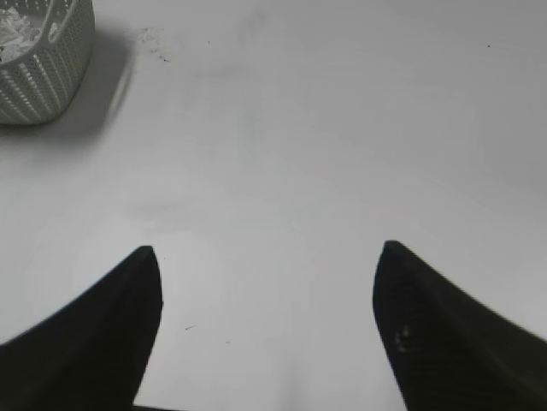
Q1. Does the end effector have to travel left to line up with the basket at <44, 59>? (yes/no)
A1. yes

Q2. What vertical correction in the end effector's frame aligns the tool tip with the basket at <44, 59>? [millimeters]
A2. up: 32 mm

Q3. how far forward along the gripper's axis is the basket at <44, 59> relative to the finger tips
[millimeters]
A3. roughly 225 mm

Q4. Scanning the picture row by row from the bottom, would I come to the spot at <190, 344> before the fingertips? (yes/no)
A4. yes

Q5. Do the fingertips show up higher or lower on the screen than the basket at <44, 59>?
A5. lower

